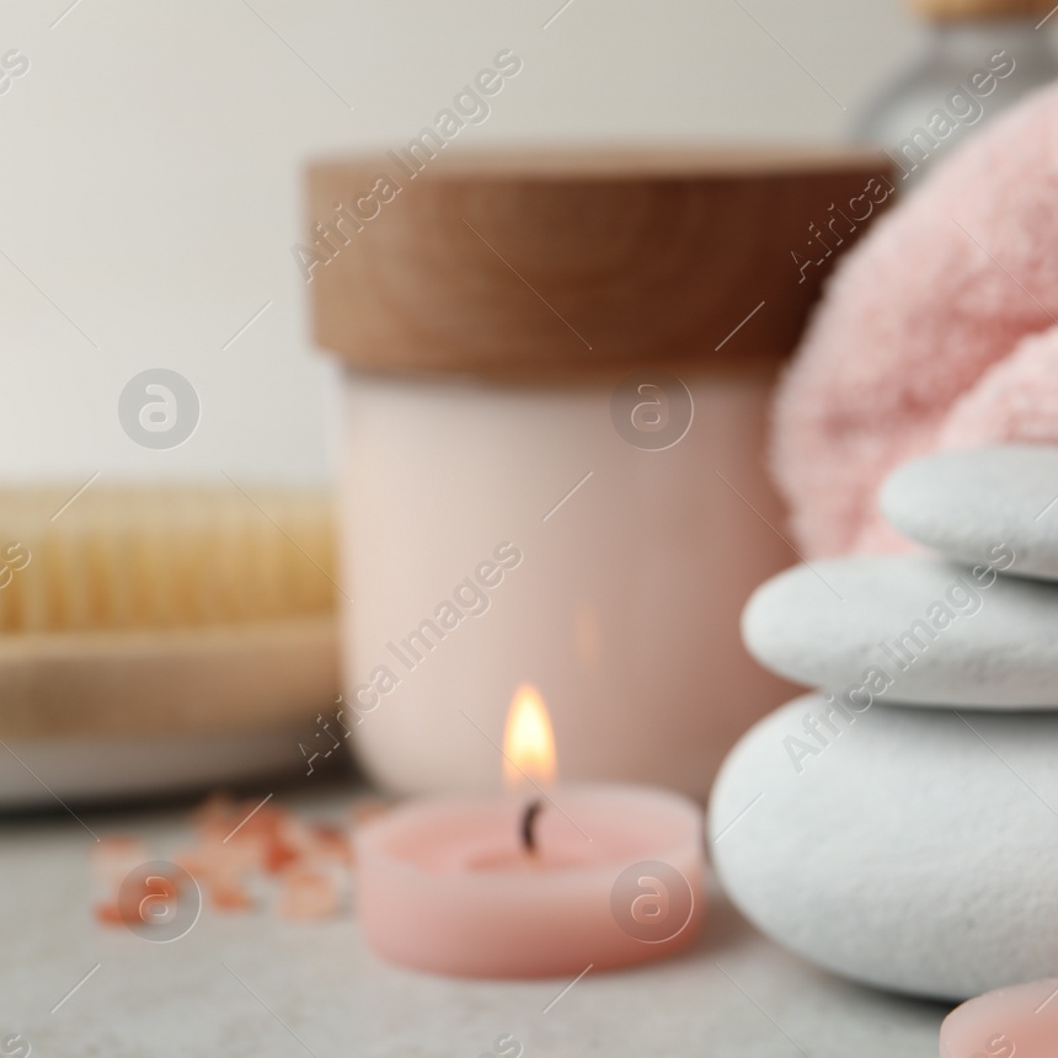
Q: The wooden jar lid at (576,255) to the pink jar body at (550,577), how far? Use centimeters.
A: The distance is about 4.1 cm.
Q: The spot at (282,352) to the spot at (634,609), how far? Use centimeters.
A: The distance is about 14.7 cm.
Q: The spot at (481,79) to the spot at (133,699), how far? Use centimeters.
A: The distance is about 14.2 cm.
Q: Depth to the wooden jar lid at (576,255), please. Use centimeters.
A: I'd estimate 34.4 cm.
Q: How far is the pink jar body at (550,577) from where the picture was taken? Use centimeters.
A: The camera is 35.4 cm from the pink jar body at (550,577).
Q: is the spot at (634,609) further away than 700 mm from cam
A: no
